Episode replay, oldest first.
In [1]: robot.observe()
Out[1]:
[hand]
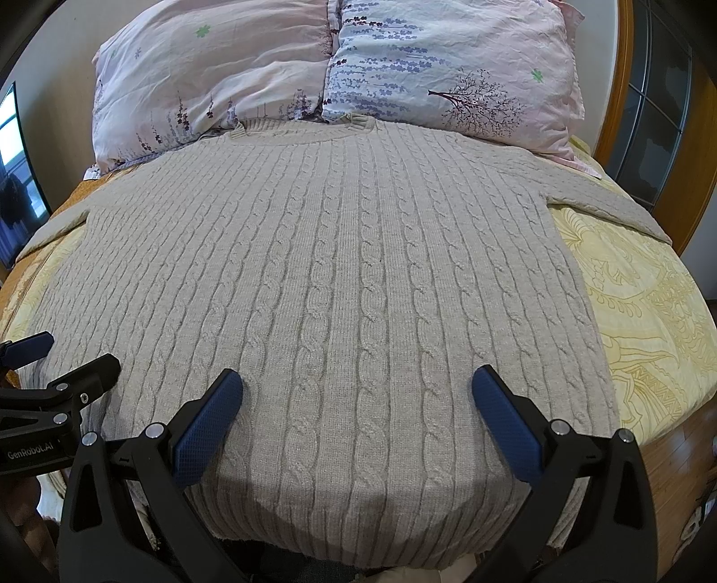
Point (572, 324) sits 12.0 cm from the camera.
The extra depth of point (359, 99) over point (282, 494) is 23.1 cm.
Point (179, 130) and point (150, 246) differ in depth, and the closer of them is point (150, 246).
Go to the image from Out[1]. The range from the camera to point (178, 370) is 10.9 cm.
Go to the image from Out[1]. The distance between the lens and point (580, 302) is 12.9 cm.
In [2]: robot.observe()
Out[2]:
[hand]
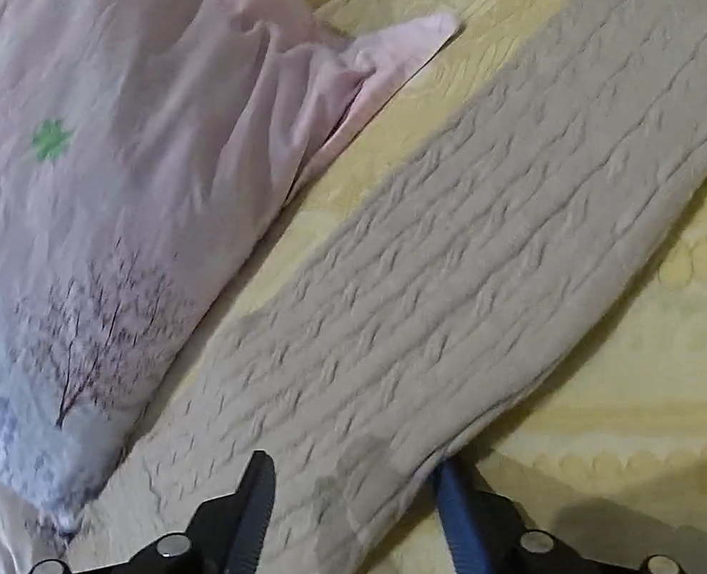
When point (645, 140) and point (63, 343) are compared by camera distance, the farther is point (63, 343).
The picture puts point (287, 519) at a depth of 13.5 cm.
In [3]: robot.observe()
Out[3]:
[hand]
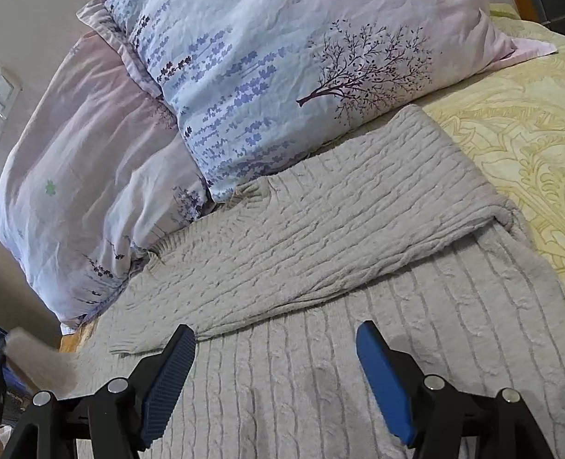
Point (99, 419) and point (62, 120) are 41.1 cm apart.
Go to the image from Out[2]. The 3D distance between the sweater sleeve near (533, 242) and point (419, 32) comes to 15.9 cm.
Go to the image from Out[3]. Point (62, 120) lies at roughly 29.1 cm from the camera.
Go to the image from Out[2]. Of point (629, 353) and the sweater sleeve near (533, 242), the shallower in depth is point (629, 353).
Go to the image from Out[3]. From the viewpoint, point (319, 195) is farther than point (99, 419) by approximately 18.4 cm.
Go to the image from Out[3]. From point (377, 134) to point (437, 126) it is 5.7 cm.
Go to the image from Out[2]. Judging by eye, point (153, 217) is 18.9 cm from the camera.
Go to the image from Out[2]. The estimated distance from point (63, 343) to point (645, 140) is 27.1 cm.
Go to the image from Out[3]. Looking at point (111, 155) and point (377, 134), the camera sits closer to point (377, 134).
